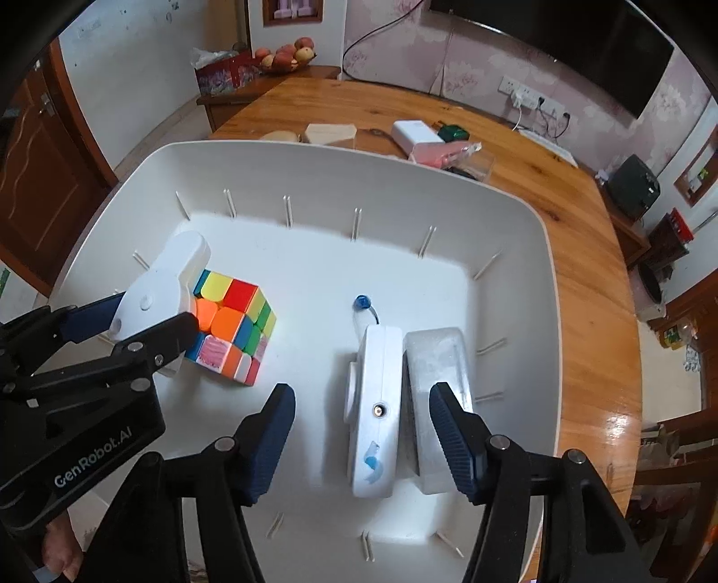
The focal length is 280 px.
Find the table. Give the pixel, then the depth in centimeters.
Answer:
(583,269), 25.8 centimeters

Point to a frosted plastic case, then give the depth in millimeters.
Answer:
[438, 358], 139 millimeters

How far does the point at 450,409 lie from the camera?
93mm

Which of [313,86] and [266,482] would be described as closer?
[266,482]

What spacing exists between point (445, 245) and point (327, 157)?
0.381 ft

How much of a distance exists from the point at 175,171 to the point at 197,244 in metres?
0.119

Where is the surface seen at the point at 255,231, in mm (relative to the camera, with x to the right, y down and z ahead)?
(-96, -77, 227)

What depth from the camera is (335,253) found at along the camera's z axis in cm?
22.5

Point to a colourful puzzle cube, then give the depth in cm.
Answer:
[234, 327], 13.9 cm

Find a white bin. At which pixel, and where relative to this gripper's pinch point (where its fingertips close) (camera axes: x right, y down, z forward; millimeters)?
(516, 233), offset (109, -96, 43)

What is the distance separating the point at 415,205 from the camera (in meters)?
0.187

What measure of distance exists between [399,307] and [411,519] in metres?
0.159

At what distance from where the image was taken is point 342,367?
0.626ft

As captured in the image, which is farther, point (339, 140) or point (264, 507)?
point (339, 140)

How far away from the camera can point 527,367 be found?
14.0 centimetres

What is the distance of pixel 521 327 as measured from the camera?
0.158 metres

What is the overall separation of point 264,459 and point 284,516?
0.116 metres

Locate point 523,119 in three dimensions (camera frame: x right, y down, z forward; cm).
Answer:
(78.0, -96.1, 91.5)

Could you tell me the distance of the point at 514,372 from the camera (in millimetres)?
152

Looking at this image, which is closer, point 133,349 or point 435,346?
point 133,349

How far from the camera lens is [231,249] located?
219 millimetres
